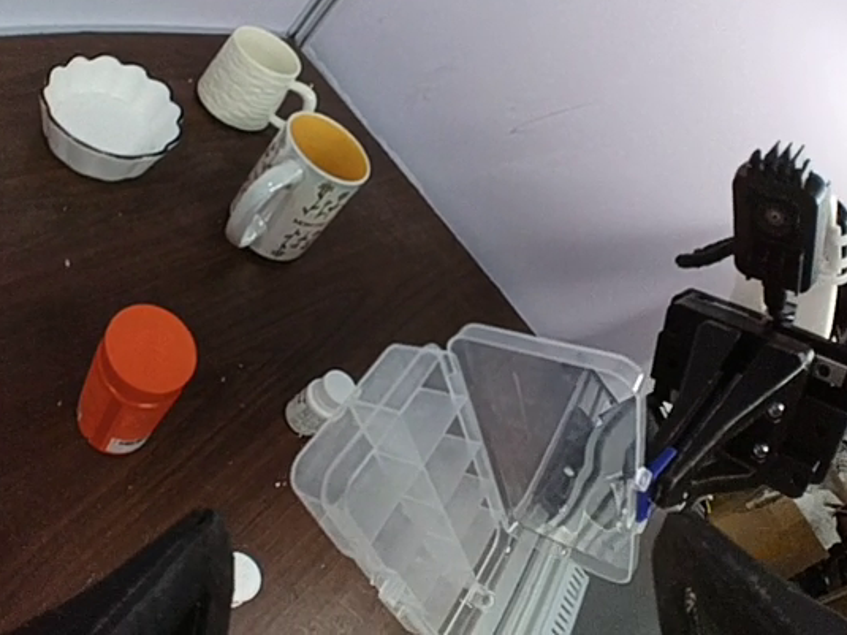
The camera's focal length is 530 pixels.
Thinking about the small white bottle seen at x=325, y=393, would the orange bottle seen at x=146, y=357 need to go farther away from the camera or closer to the camera to end up in the same spot?
Answer:
Farther.
Which way do we move the small white bottle seen at x=325, y=393 to line it up with the gripper, right or left in the photo?
Answer:
Right.
To bring the orange bottle seen at x=146, y=357 to the small white bottle seen at x=325, y=393, should the robot move it toward the left or the right side of the image?
Answer:
Right.
